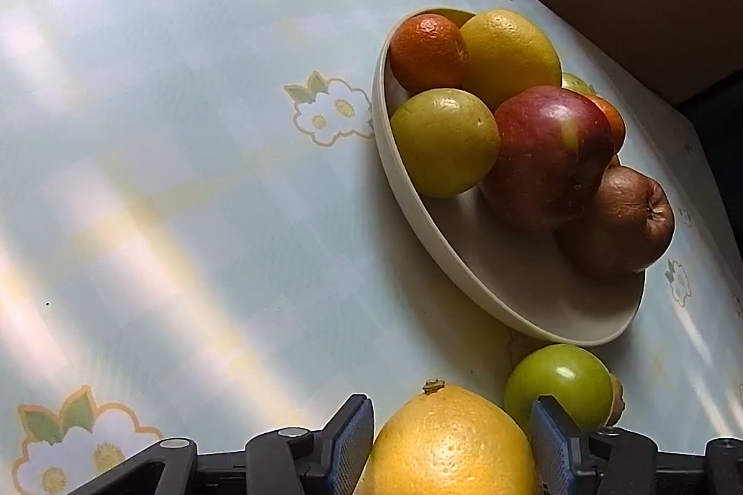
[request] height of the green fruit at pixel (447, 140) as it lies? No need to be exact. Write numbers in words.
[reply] five centimetres
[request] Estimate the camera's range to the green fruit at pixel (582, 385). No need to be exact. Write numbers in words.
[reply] twenty centimetres
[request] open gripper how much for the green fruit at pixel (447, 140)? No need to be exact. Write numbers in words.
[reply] four centimetres
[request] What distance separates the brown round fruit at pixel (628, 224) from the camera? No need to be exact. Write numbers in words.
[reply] twenty-six centimetres
